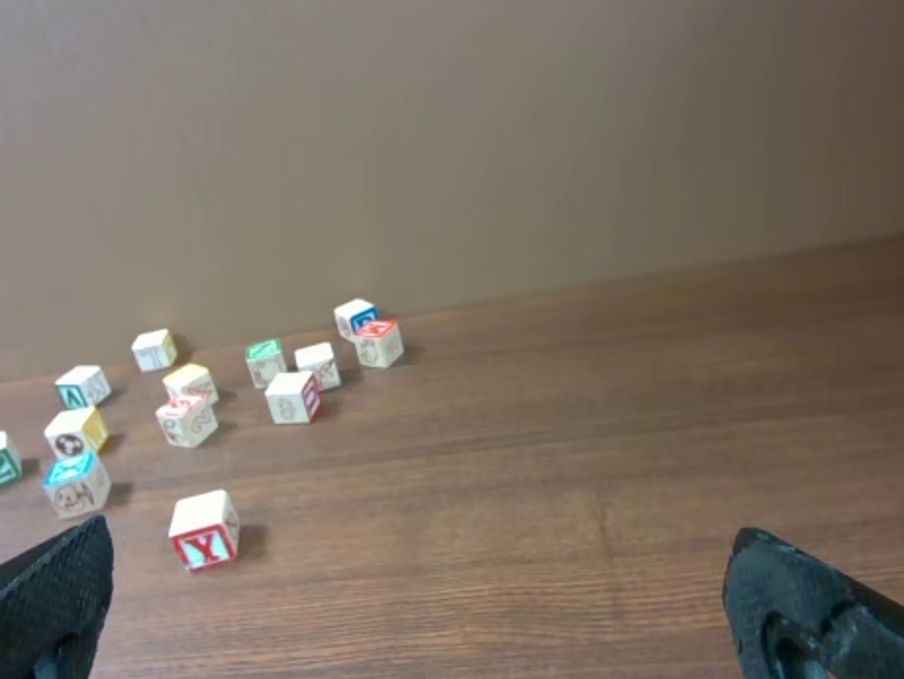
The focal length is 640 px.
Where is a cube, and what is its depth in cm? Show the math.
Location: (204, 519)
Endpoints: (196, 497), (213, 566)
Span in pixels = √((213 − 196)² + (566 − 497)²) = 71 px
Physical span ≈ 4.1 cm
Depth = focal length × physical span ÷ span in pixels = 640 × 4.1 ÷ 71 = 37.0 cm
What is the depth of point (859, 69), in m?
0.536
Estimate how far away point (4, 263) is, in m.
0.631
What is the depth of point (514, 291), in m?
0.635
